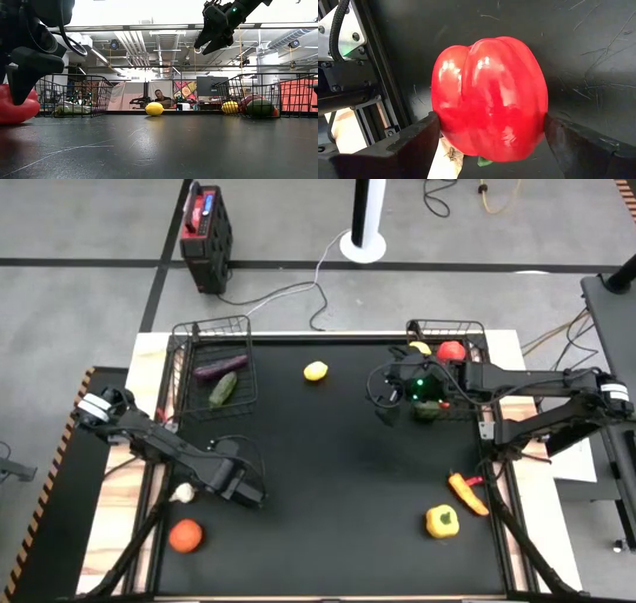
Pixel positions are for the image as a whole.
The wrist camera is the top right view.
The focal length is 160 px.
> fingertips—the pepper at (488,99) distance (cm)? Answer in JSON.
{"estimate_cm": 2.4}
